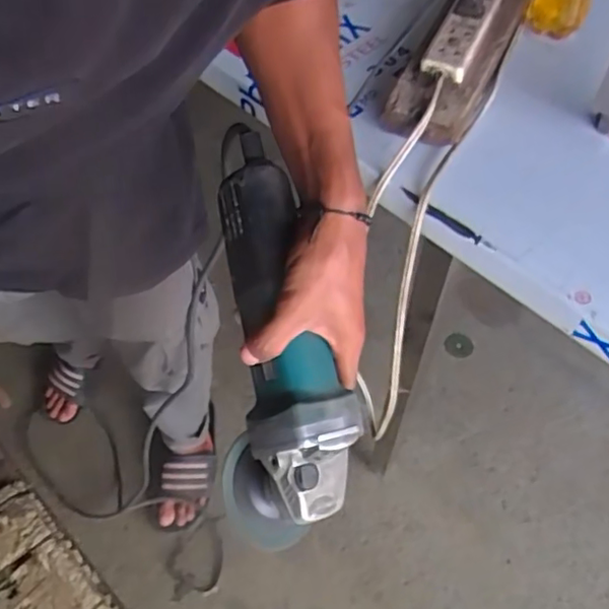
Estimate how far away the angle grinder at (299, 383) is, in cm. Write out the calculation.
Opposite edges: (257, 134), (265, 551)
Real span ≈ 32.1 cm
Span in pixels = √((265 − 257)² + (551 − 134)²) = 417 px
Focal length ≈ 620 px
Depth = focal length × real span ÷ span in pixels = 620 × 32.1 ÷ 417 = 47.7 cm
